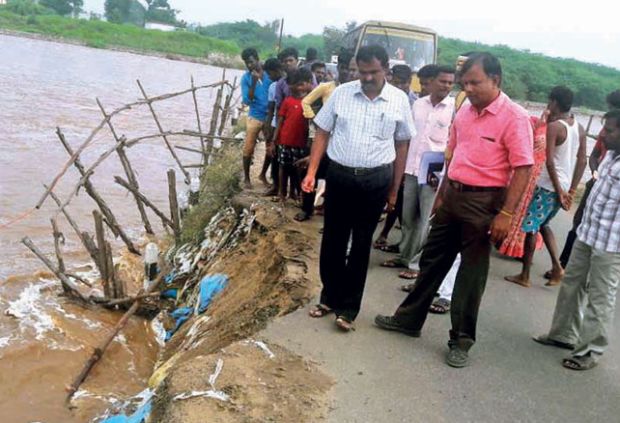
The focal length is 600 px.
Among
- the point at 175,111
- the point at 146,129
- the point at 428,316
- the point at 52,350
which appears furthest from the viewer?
the point at 175,111

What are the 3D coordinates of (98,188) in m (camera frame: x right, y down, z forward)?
(-4.58, -0.49, 12.81)

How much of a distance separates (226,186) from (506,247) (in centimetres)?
392

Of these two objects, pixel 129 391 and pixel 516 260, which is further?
pixel 516 260

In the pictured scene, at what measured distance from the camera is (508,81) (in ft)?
150

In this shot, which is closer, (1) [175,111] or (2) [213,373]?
(2) [213,373]

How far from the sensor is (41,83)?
94.3 ft

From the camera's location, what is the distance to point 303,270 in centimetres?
511

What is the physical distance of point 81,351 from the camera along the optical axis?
6137 millimetres

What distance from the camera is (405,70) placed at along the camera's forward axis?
623cm

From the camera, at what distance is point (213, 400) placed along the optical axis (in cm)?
312

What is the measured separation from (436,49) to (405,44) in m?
0.67

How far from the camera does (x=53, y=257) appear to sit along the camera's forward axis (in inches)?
340

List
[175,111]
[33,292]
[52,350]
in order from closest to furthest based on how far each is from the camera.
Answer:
[52,350], [33,292], [175,111]

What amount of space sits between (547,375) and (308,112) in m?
3.06

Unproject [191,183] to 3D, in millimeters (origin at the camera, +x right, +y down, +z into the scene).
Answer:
(-2339, -545, 11804)

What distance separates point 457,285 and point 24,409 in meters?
3.80

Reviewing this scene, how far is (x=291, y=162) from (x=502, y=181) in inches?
125

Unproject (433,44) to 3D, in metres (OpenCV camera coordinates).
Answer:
(2.62, -3.56, 12.97)

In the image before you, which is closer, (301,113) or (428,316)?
(428,316)

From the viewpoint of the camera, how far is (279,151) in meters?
6.53

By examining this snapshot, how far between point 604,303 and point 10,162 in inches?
526

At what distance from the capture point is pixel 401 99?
3.91m
